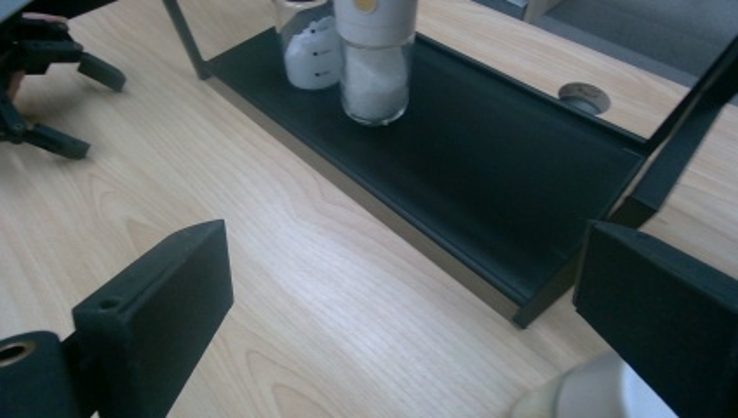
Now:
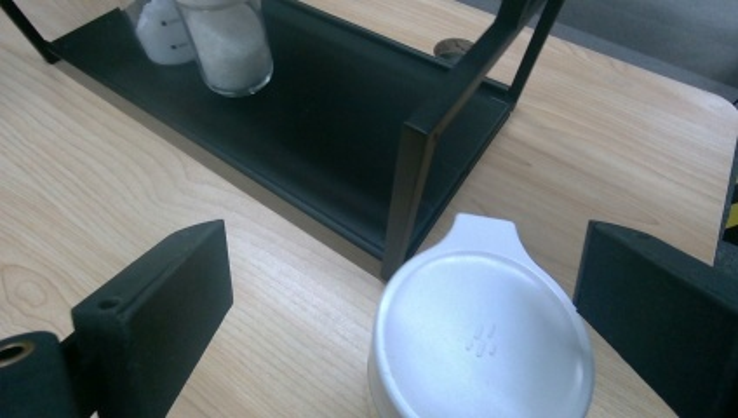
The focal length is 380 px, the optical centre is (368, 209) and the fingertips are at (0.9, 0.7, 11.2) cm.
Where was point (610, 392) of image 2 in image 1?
out of view
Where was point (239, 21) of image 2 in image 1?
[391, 59]
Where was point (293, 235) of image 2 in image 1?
[424, 266]
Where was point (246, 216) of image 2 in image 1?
[379, 242]
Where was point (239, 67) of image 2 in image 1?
[383, 100]
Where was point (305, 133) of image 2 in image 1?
[436, 167]
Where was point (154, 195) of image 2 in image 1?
[292, 211]
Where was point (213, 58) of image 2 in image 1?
[361, 90]
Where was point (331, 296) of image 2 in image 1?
[463, 333]
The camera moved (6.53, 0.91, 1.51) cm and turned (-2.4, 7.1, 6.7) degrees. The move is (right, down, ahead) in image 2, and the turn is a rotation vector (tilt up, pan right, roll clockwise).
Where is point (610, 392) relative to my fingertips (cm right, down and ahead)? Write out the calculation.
Same point in image 1: out of view, so can't triangulate
Depth by eye ≈ 21.2 cm
Right of the camera ≈ 13.6 cm
Down from the camera ≈ 10.4 cm
From the fingertips = (right, down, depth) - fingertips = (13.6, 10.4, 21.2) - (0.9, 0.7, 11.2) = (12.7, 9.7, 10.0) cm
If I closed now, would that point be between the fingertips? no
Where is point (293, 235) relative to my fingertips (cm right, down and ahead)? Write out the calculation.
Same point in image 1: (424, 266)
Lens distortion: small
Without the rotation = (424, 266) rotated by (2.4, -7.1, -6.7) degrees = (382, 245)
Parallax in x = 382 - 293 = 89 px
Pixels from centre = 382 - 368 = 14 px
Depth = (focal length × move right - pixels from centre × move ahead) / parallax = (380 × 6.53 - 14 × 1.51) / 89 = (2481.4 - 21.14) / 89 = 2460.26 / 89 = 27.6 cm
Right of the camera = (x - centre x) × depth / focal length = (293 - 368) × 27.6 / 380 = -5.4 cm
Down from the camera = (y - centre y) × depth / focal length = (235 - 209) × 27.6 / 380 = 1.9 cm
From the fingertips = (right, down, depth) - fingertips = (-5.4, 1.9, 27.6) - (0.9, 0.7, 11.2) = (-6.3, 1.2, 16.4) cm
If I closed now, would that point be between the fingertips? no
